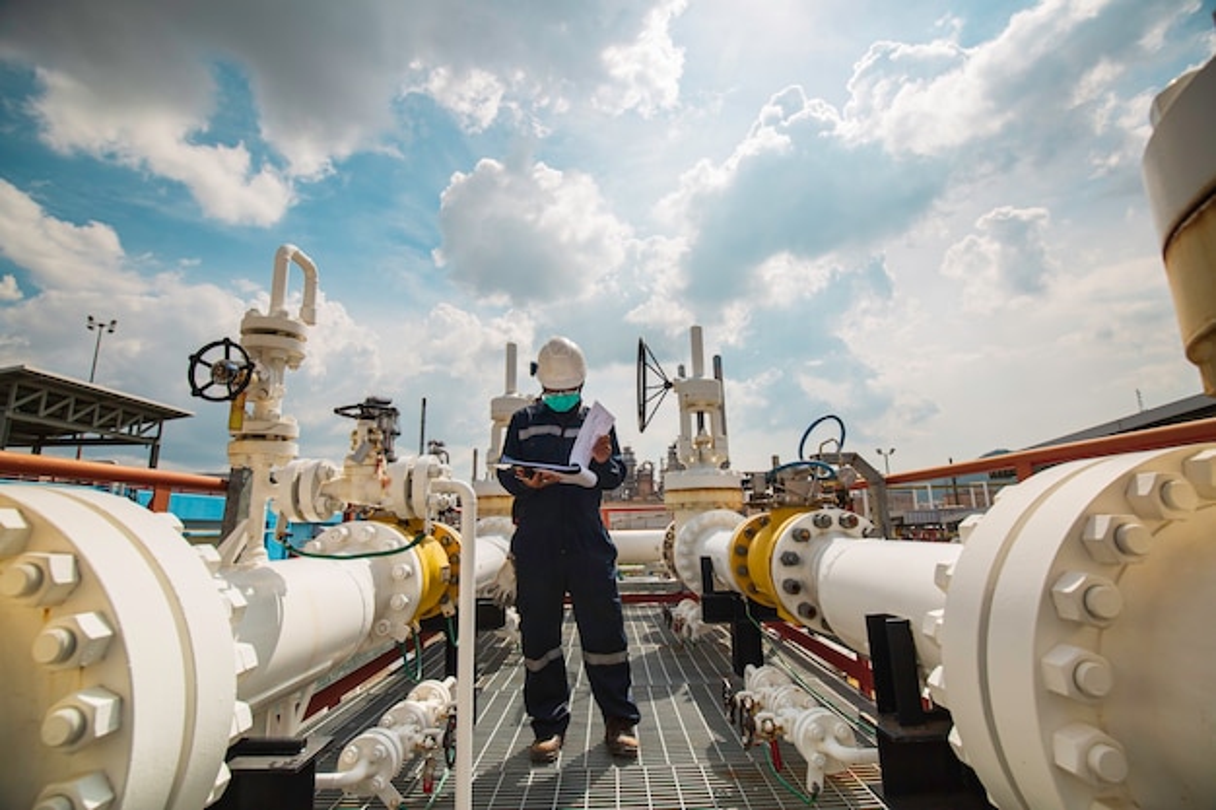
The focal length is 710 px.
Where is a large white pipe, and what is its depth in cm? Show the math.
Location: (300, 626)
Endpoints: (249, 704), (342, 560)
Span in pixels = √((342 − 249)² + (704 − 560)²) = 171 px
Real span ≈ 52.5 cm
Distance = focal length × real span / span in pixels = 710 × 52.5 / 171 = 218.0 cm
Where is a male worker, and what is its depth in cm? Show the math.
Location: (568, 560)
Endpoints: (552, 338), (556, 758)
Span in pixels = √((556 − 552)² + (758 − 338)²) = 420 px
Real span ≈ 171.1 cm
Distance = focal length × real span / span in pixels = 710 × 171.1 / 420 = 289.2 cm
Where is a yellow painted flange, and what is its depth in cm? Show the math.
Location: (760, 556)
Endpoints: (758, 603), (762, 513)
Span in pixels = √((762 − 758)² + (603 − 513)²) = 90 px
Real span ≈ 41.5 cm
Distance = focal length × real span / span in pixels = 710 × 41.5 / 90 = 327.4 cm
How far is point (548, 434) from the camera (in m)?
3.03
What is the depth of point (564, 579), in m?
2.92
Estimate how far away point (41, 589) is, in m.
1.25
